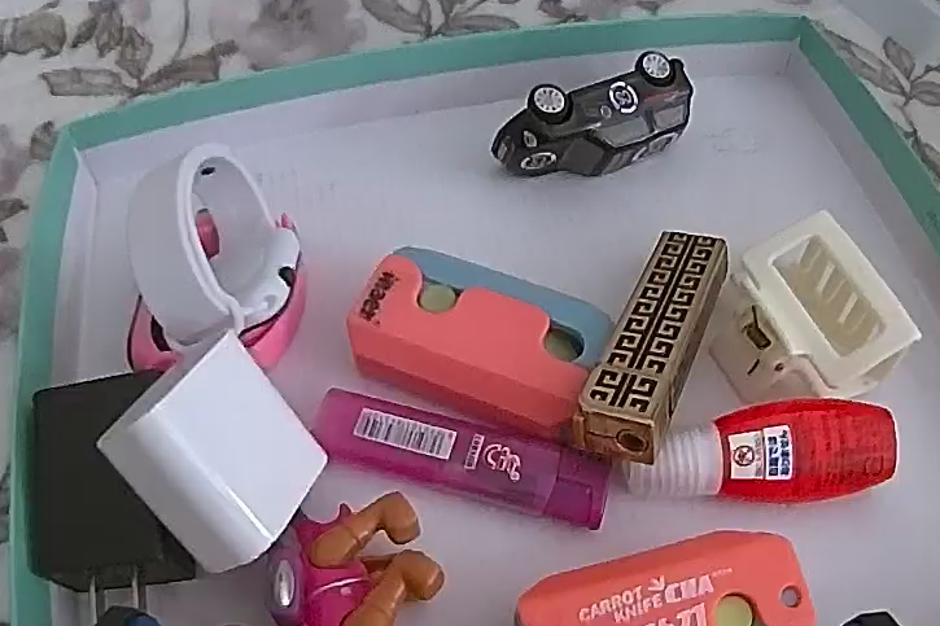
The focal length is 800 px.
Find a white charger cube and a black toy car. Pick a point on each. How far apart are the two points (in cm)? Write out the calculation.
White charger cube: pixel (213, 454), depth: about 16.9 cm
Black toy car: pixel (595, 117), depth: about 24.6 cm
Difference across the image: about 13.9 cm
Depth difference = 24.6 - 16.9 = 7.7 cm
Straight-line distance = sqrt(difference across the image^2 + depth difference^2) = sqrt(13.9^2 + 7.7^2) = 15.9 cm
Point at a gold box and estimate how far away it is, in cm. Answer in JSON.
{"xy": [654, 350], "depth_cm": 20.2}
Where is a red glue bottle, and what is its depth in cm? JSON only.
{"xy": [790, 454], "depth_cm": 19.7}
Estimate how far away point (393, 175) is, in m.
0.270
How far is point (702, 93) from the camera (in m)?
0.294
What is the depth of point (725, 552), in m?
0.183
